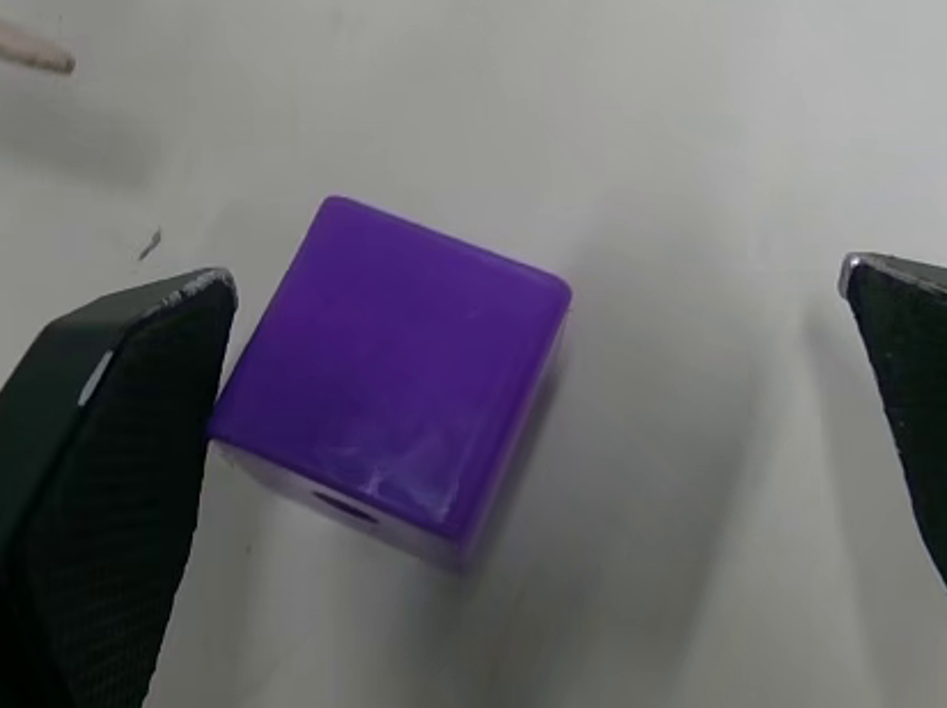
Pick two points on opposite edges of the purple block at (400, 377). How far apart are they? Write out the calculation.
Real span ~ 2.9 cm
Opposite edges: (264, 316), (528, 435)
Span in pixels = sqrt((528 - 264)**2 + (435 - 316)**2) = 290 px
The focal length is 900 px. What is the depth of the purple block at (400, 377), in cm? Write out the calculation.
Depth = focal length * real span / span in pixels = 900 * 2.9 / 290 = 9.0 cm
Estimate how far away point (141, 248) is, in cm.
12.1
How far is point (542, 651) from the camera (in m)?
0.099
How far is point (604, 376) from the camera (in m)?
0.113
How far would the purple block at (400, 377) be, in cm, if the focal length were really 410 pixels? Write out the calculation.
Depth = focal length * real span / span in pixels = 410 * 2.9 / 290 = 4.1 cm
